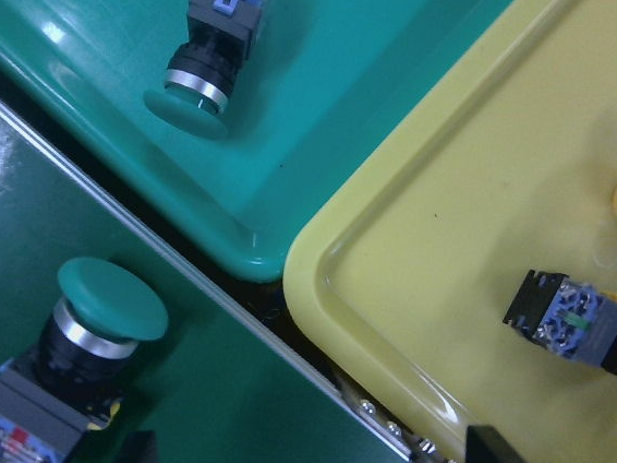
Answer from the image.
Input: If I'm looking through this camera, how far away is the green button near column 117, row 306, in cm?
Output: 16.5
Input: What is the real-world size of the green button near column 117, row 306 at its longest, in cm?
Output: 4.0
